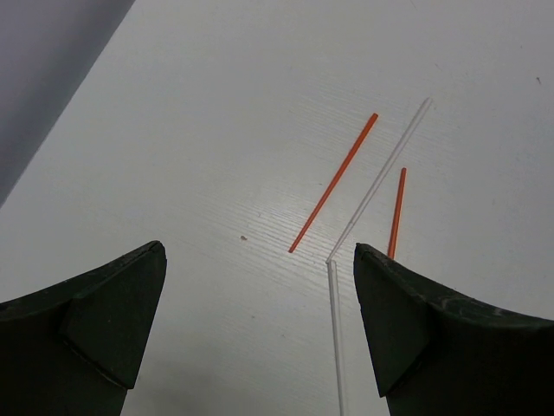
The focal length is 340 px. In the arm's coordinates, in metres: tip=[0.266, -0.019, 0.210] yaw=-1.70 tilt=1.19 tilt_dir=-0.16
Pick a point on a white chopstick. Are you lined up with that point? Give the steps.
White chopstick: pixel (379, 180)
Going straight down, the gripper lands at: (253, 287)
Error right in the picture ≈ 0.136 m
Error up in the picture ≈ 0.115 m
Picture right, in the arm's axes = (cos(yaw), sin(yaw)) = (cos(-1.70), sin(-1.70)) = (-0.129, -0.992)
Picture up, in the arm's axes = (-sin(yaw), cos(yaw)) = (0.992, -0.129)
Move = error right × picture right + error up × picture up = 0.136 × (-0.129, -0.992) + 0.115 × (0.992, -0.129) = (0.097, -0.150) m
Target = tip + move = (0.266, -0.019) + (0.097, -0.150) = (0.363, -0.169) m
Length of the move = √(0.097² + (-0.150)²) = 0.179 m
Lined up (within 0.02 m)? 0.179 ≥ 0.02, so no
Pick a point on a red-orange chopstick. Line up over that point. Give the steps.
Red-orange chopstick: pixel (334, 183)
Going straight down, the gripper lands at: (253, 287)
Error right in the picture ≈ 0.085 m
Error up in the picture ≈ 0.111 m
Picture right, in the arm's axes = (cos(yaw), sin(yaw)) = (cos(-1.70), sin(-1.70)) = (-0.129, -0.992)
Picture up, in the arm's axes = (-sin(yaw), cos(yaw)) = (0.992, -0.129)
Move = error right × picture right + error up × picture up = 0.085 × (-0.129, -0.992) + 0.111 × (0.992, -0.129) = (0.099, -0.099) m
Target = tip + move = (0.266, -0.019) + (0.099, -0.099) = (0.365, -0.118) m
Length of the move = √(0.099² + (-0.099)²) = 0.140 m
Lined up before the move (within 0.02 m)? 0.140 ≥ 0.02, so no
